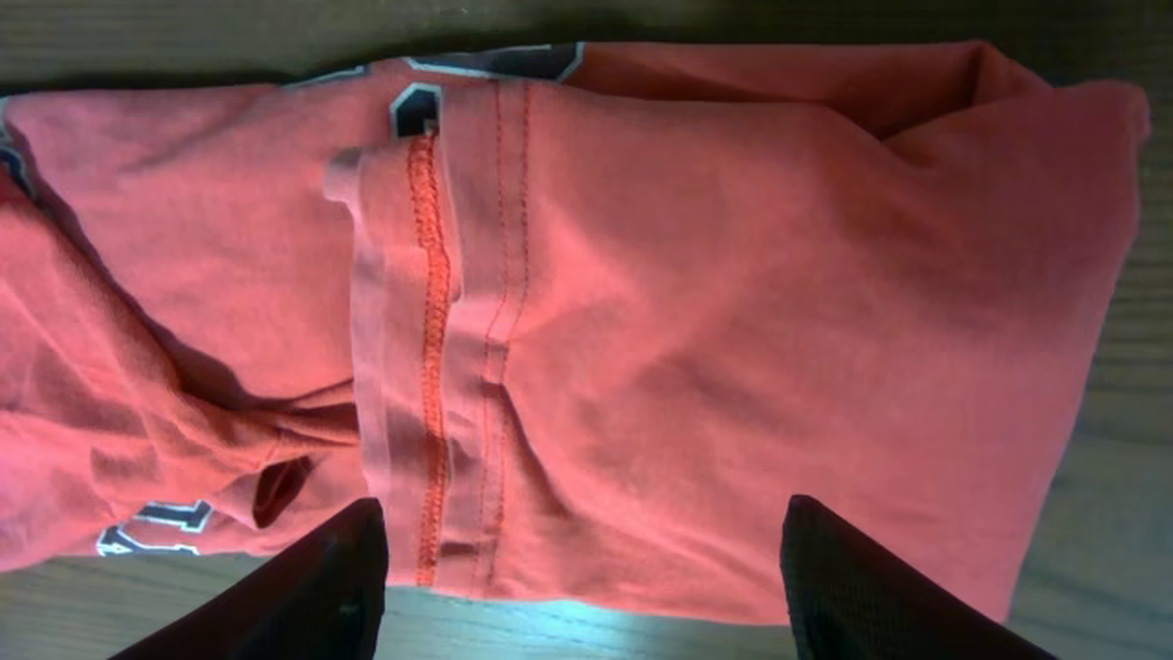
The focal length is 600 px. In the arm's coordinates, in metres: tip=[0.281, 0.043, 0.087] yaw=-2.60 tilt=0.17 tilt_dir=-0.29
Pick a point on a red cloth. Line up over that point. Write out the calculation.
Red cloth: pixel (702, 290)
Going straight down, the gripper lands at: (611, 376)
Error right in the picture ≈ 0.022 m
Error up in the picture ≈ 0.027 m
Picture right, in the arm's axes = (cos(yaw), sin(yaw)) = (cos(-2.60), sin(-2.60)) = (-0.857, -0.516)
Picture up, in the arm's axes = (-sin(yaw), cos(yaw)) = (0.516, -0.857)
Move = error right * picture right + error up * picture up = 0.022 * (-0.857, -0.516) + 0.027 * (0.516, -0.857) = (-0.005, -0.034) m
New position = tip + move = (0.281, 0.043) + (-0.005, -0.034) = (0.276, 0.009) m
Length of the move = sqrt((-0.005)^2 + (-0.034)^2) = 0.034 m
Already lined up (within 0.02 m)? 0.034 >= 0.02, so no
